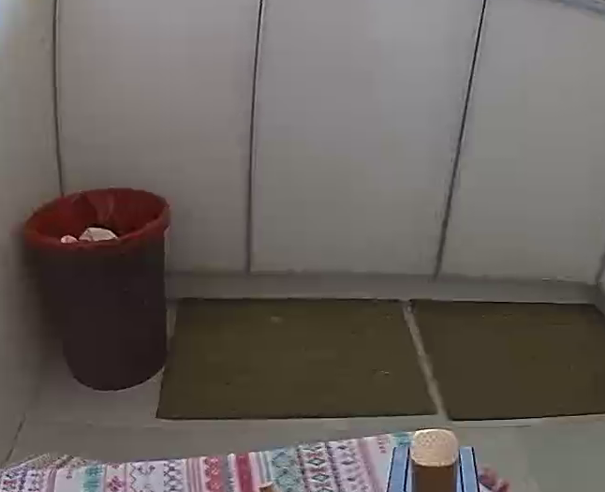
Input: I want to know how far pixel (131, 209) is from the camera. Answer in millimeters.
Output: 1066 mm
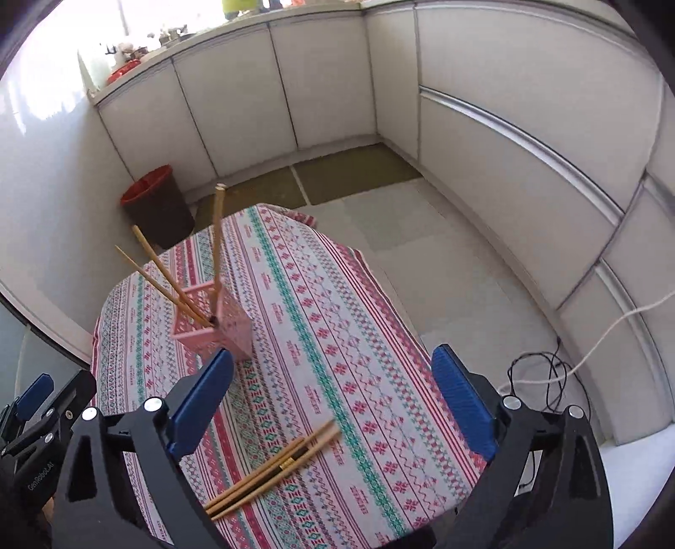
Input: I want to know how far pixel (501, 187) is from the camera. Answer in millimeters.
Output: 551 mm
